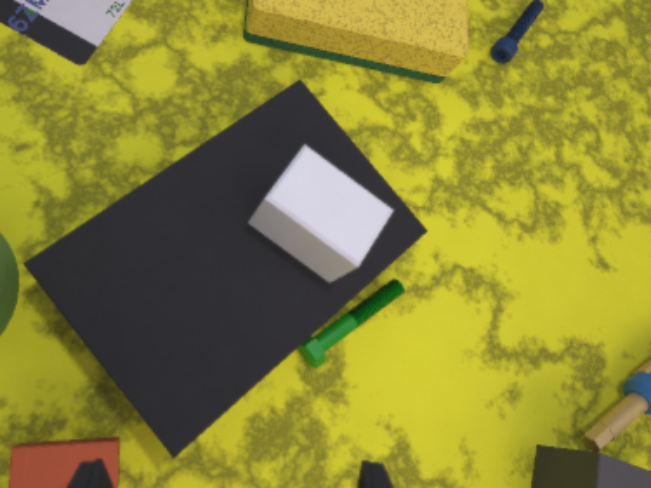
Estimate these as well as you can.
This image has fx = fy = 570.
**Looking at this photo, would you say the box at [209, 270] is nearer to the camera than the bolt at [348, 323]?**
yes

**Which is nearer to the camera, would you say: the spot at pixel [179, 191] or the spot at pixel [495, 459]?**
spot at pixel [179, 191]

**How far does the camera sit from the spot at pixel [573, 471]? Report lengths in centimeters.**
24.1

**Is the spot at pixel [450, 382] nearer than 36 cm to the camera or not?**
yes

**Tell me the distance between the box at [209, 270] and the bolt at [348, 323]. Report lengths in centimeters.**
7.0

